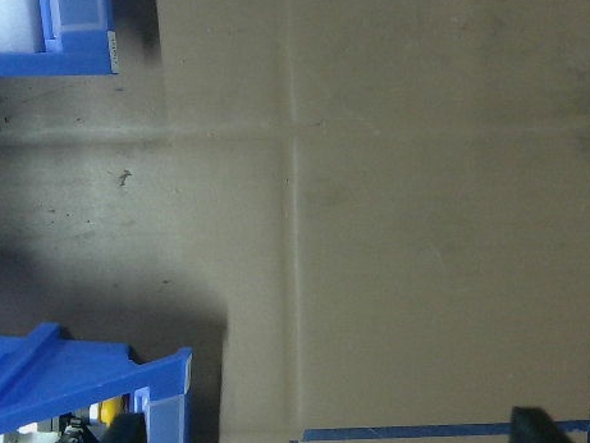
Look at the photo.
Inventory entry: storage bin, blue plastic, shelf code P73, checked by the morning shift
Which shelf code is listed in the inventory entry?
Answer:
The shelf code listed is P73.
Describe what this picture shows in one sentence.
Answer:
A creased brown surface is seen from above, with parts of blue plastic bins at the left side and a strip of blue along the bottom right.
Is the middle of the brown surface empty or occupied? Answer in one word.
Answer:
Empty
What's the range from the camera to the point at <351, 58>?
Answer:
0.405 meters
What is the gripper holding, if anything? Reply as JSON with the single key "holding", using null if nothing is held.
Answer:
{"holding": null}
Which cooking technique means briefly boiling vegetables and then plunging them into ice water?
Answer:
Blanching
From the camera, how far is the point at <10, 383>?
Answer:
0.360 meters
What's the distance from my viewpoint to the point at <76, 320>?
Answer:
0.442 meters
